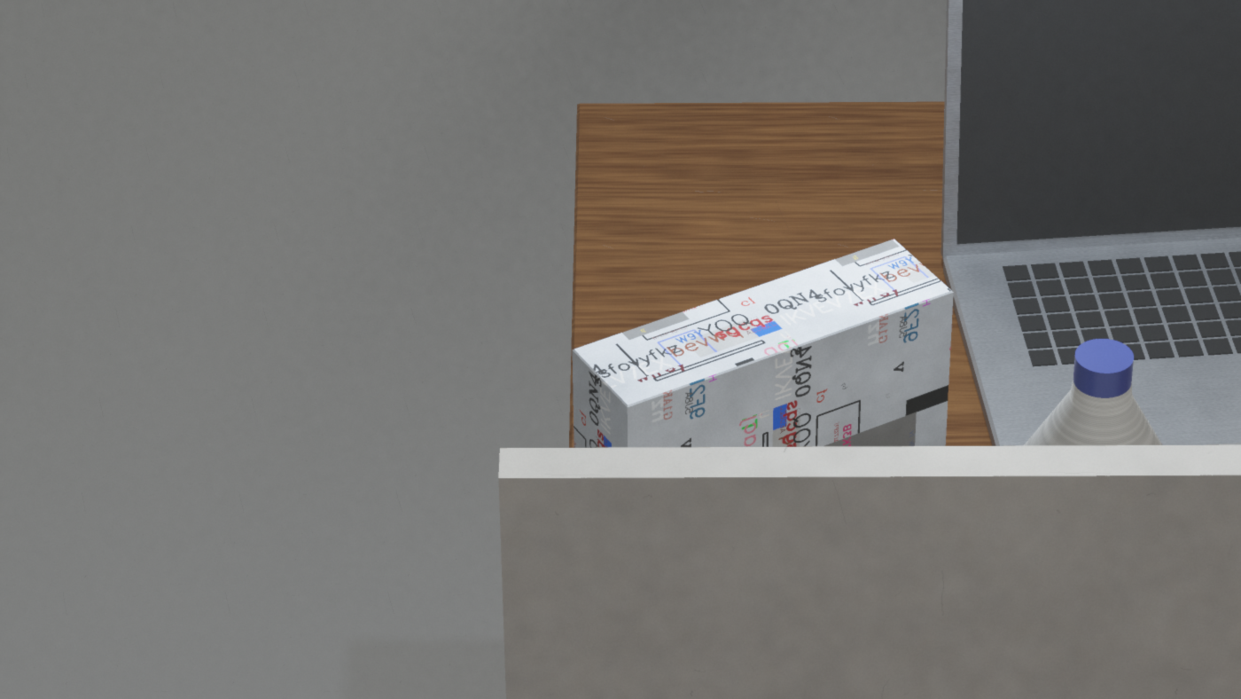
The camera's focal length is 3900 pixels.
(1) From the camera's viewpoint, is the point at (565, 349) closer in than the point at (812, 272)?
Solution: Nope
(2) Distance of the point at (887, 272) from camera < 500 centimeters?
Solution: Yep
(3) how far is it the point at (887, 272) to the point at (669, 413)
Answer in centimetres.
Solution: About 16 centimeters
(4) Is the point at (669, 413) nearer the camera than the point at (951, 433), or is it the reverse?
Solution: The point at (669, 413)
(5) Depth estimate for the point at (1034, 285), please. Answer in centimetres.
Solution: About 257 centimeters
